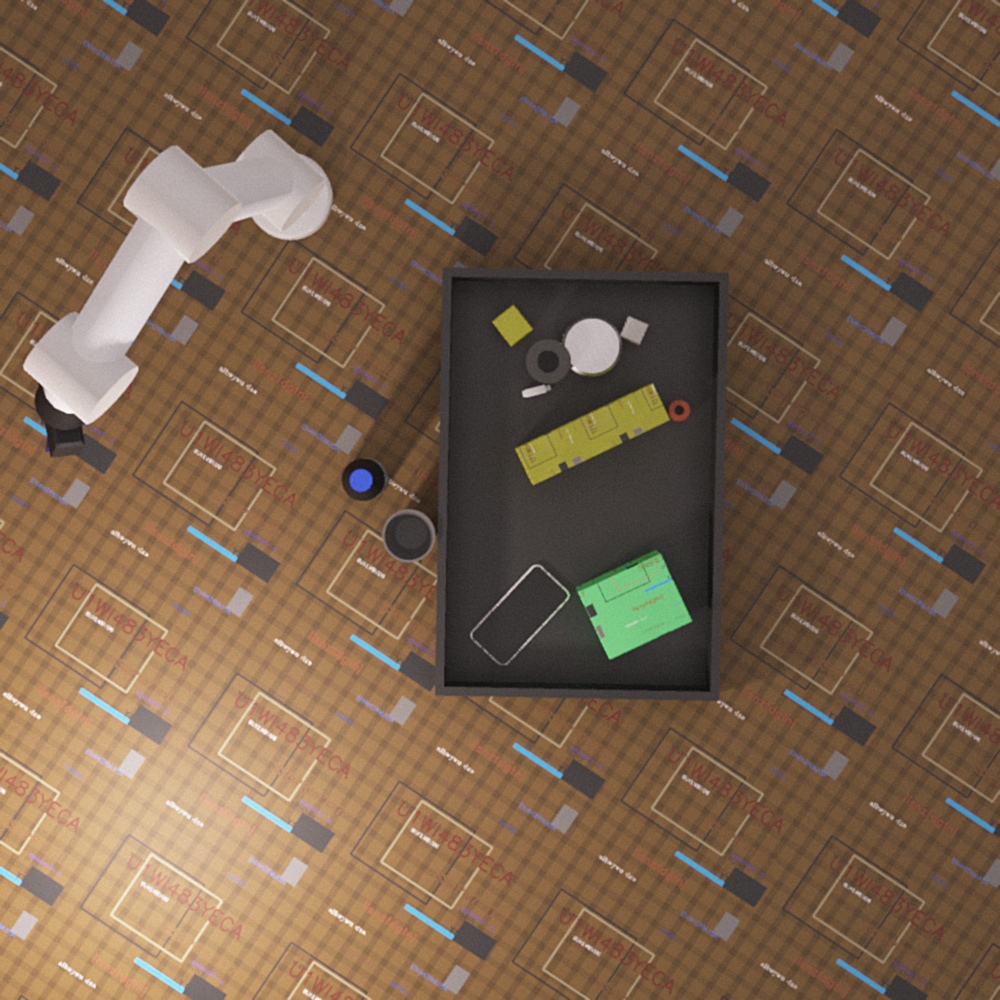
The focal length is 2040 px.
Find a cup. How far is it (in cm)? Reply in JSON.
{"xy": [408, 535], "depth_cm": 292.8}
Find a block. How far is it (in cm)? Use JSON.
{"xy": [633, 330], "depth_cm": 289.1}
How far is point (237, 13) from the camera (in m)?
2.91
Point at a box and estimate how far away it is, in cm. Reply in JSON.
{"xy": [592, 434], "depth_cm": 276.0}
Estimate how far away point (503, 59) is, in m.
2.91
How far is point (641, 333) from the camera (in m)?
2.89
